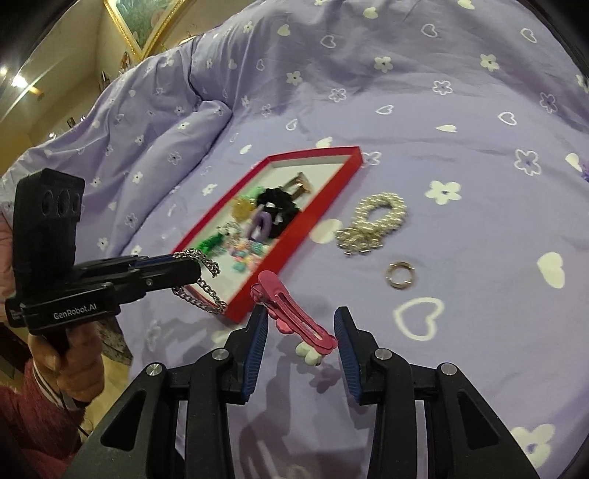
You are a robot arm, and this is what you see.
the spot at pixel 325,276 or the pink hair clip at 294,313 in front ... the pink hair clip at 294,313
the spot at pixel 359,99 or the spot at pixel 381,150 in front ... the spot at pixel 381,150
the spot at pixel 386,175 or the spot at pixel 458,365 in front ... the spot at pixel 458,365
